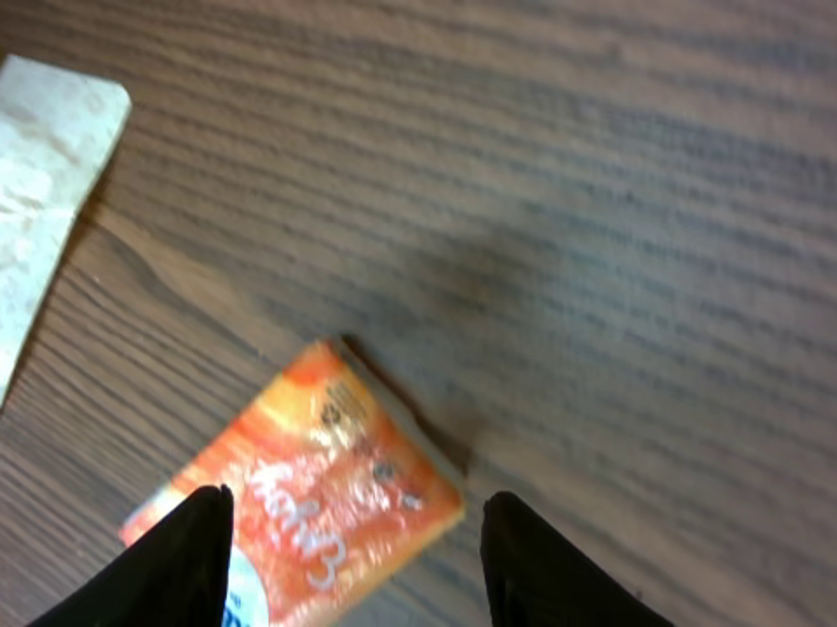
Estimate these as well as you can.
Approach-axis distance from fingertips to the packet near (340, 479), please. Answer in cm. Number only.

2.7

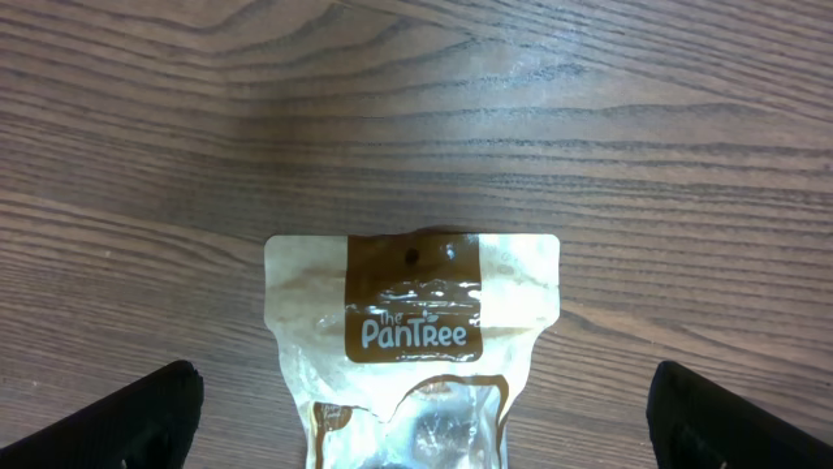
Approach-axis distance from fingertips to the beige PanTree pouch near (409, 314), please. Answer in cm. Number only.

10.3

